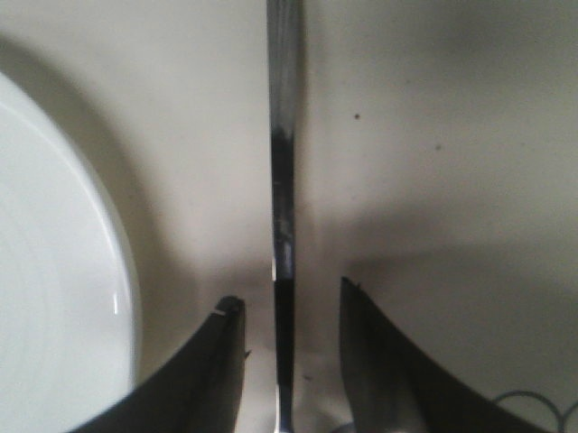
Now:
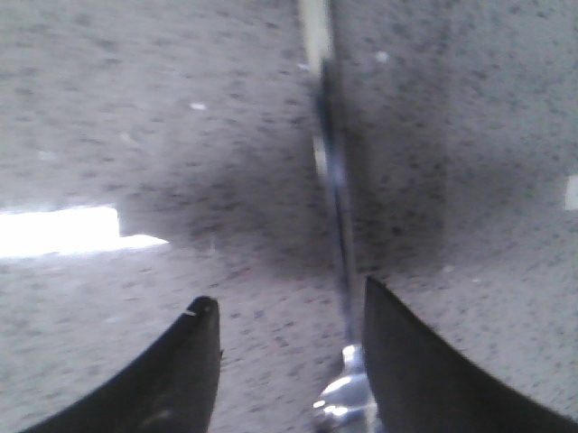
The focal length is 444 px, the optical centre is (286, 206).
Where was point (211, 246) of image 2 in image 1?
out of view
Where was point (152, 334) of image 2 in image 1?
out of view
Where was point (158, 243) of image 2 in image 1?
out of view
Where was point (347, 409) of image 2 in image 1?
out of view
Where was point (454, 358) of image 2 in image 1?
on the gripper
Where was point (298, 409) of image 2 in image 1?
out of view
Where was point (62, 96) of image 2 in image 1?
out of view
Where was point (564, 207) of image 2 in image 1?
out of view
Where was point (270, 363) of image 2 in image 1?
out of view
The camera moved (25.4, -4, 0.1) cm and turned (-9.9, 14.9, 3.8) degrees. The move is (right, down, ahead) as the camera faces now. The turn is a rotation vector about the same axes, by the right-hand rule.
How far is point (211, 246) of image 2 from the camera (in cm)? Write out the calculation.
Match in image 1: out of view, so can't triangulate
Depth by eye ≈ 15.9 cm
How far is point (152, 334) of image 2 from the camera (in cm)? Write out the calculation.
Match in image 1: out of view, so can't triangulate
Depth by eye ≈ 16.4 cm
